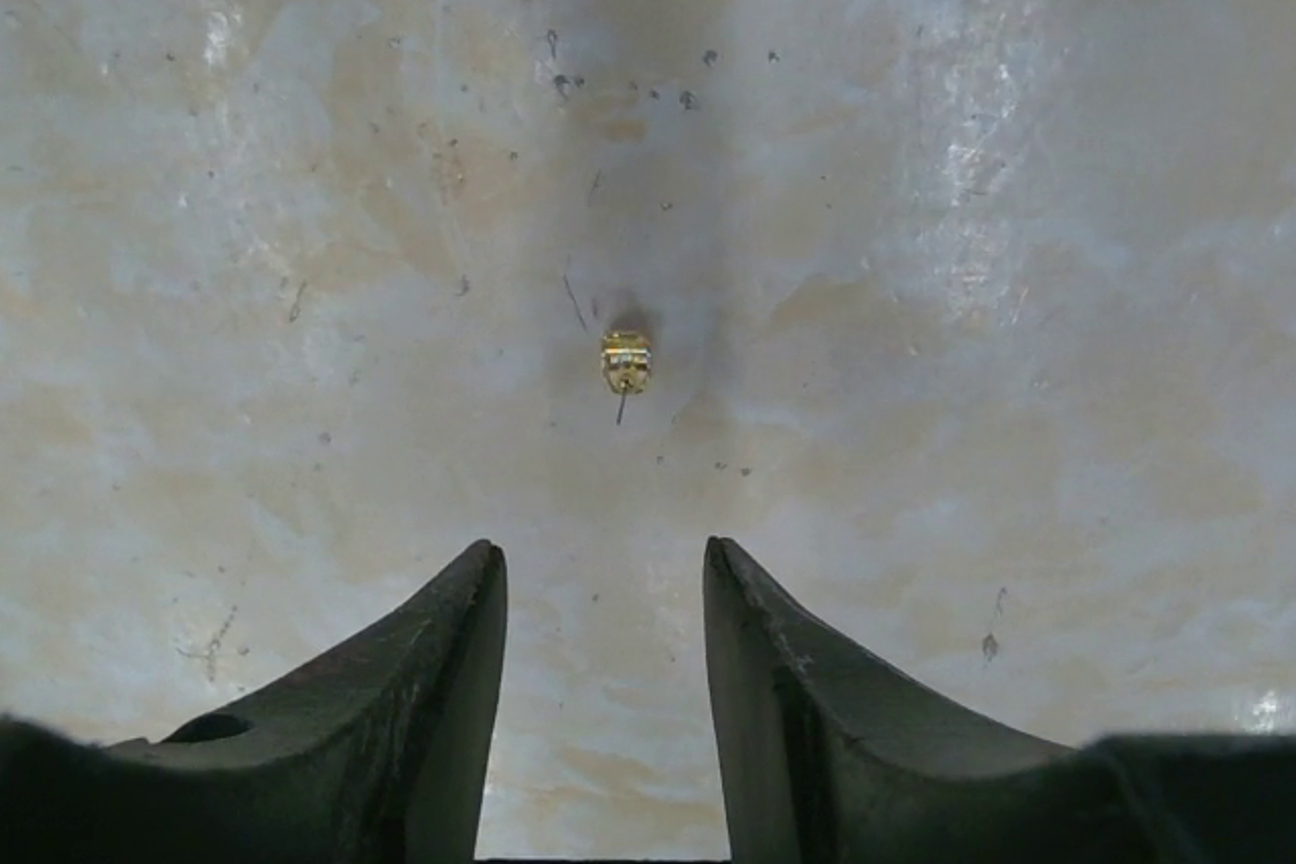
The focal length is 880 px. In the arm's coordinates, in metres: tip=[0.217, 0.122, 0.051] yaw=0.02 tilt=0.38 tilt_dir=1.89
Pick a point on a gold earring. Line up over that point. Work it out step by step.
Gold earring: at (623, 341)
Going straight down, the gripper lands at: (629, 440)
Error right in the image ~ -0.002 m
Error up in the image ~ 0.023 m
Image right, in the arm's axes = (cos(yaw), sin(yaw)) = (cos(0.02), sin(0.02)) = (1.000, 0.020)
Image up, in the arm's axes = (-sin(yaw), cos(yaw)) = (-0.020, 1.000)
Move = error right * image right + error up * image up = -0.002 * (1.000, 0.020) + 0.023 * (-0.020, 1.000) = (-0.002, 0.023) m
Goal = tip + move = (0.217, 0.122) + (-0.002, 0.023) = (0.215, 0.145) m
Length of the move = sqrt((-0.002)**2 + 0.023**2) = 0.023 m
Lined up before the move (within 0.02 m)? 0.023 >= 0.02, so no
